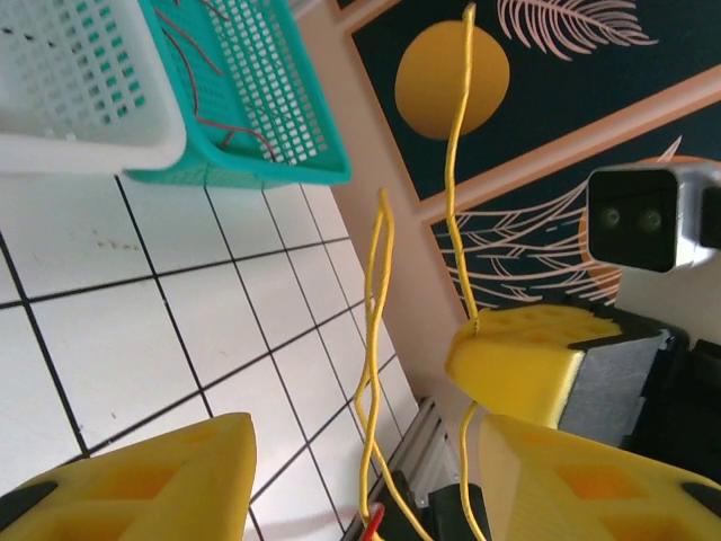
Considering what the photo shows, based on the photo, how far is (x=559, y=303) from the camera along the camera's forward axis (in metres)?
0.193

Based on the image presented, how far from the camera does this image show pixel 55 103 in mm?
298

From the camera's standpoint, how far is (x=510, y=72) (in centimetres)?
66.3

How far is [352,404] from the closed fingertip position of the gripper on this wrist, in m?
0.473

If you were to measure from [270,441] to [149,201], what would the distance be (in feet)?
0.784

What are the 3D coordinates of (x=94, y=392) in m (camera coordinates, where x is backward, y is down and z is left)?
(-0.286, 0.077, 0.171)

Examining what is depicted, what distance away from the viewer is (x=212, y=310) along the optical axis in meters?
0.402

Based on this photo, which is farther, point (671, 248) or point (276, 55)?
point (276, 55)

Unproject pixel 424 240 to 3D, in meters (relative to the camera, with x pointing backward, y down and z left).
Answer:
(-0.750, -0.054, -0.110)

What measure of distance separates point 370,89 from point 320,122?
26.5 centimetres

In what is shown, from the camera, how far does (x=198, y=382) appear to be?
14.19 inches

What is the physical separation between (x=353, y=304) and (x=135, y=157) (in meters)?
0.430

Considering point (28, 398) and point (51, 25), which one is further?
point (51, 25)

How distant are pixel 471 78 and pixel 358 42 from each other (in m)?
0.203

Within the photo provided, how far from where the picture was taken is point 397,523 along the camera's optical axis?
0.473 m

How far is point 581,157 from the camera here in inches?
25.31

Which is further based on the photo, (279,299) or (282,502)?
(279,299)

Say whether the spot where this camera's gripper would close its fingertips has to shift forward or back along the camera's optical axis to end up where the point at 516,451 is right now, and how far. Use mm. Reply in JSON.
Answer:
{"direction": "back", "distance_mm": 20}

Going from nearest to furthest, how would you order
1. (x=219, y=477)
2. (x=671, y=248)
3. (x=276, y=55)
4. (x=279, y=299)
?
(x=219, y=477), (x=671, y=248), (x=279, y=299), (x=276, y=55)

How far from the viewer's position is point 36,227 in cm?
29.1

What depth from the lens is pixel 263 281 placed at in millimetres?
482

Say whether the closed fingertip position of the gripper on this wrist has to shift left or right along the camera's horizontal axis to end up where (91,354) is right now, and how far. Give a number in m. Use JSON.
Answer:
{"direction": "left", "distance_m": 0.178}

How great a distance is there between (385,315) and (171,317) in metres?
0.478

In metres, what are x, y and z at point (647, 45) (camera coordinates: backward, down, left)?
(-0.593, -0.305, -0.388)

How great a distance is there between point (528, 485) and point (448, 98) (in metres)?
0.716

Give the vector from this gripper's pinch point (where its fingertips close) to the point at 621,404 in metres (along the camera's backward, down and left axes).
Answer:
(-0.057, 0.011, -0.089)

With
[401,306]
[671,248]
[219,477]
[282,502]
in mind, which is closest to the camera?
[219,477]
